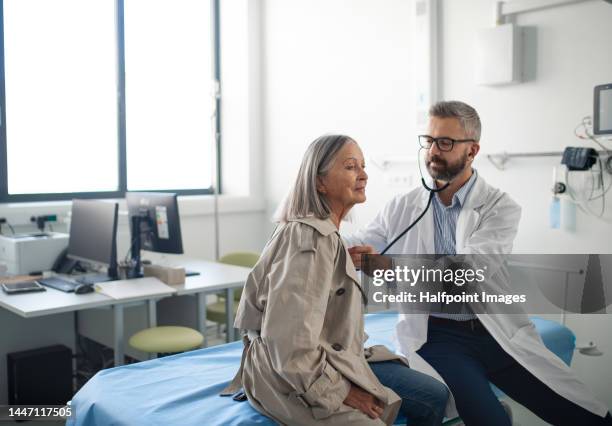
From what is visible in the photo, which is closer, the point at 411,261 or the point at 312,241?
the point at 312,241

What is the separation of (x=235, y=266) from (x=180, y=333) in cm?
87

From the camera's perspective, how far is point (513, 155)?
327 cm

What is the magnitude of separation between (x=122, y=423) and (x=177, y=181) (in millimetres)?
3436

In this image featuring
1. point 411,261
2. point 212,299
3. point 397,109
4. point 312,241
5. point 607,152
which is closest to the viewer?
point 312,241

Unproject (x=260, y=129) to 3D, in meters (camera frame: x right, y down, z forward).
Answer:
(-0.38, -0.70, 5.04)

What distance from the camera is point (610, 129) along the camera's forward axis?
269 cm

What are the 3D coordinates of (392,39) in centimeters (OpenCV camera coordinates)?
(57, -114, 394)

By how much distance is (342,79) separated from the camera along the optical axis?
14.2ft

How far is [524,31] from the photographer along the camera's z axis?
10.5 feet

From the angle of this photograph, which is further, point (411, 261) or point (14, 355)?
point (14, 355)

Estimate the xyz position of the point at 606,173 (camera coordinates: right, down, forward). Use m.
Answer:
(1.47, -0.19, 2.92)

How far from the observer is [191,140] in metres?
5.10

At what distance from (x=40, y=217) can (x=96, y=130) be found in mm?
968

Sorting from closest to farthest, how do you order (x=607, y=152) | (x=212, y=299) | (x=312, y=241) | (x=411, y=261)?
(x=312, y=241) < (x=411, y=261) < (x=607, y=152) < (x=212, y=299)

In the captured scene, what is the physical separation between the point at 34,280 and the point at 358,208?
83.7 inches

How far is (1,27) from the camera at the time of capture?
3908mm

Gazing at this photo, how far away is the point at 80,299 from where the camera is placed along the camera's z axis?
2.71 metres

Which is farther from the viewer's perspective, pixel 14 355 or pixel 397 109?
pixel 397 109

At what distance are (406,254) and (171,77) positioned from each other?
3310 millimetres

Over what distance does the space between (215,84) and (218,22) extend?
2.81 feet

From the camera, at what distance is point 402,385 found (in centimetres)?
180

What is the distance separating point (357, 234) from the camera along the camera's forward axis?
2.45 m
